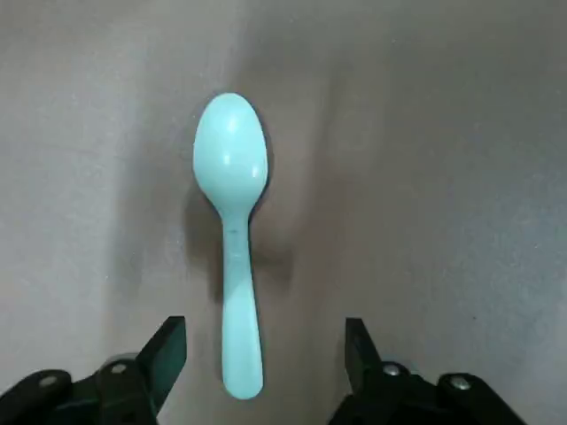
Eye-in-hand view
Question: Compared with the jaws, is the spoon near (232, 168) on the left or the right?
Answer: left

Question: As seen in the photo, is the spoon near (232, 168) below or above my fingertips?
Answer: above

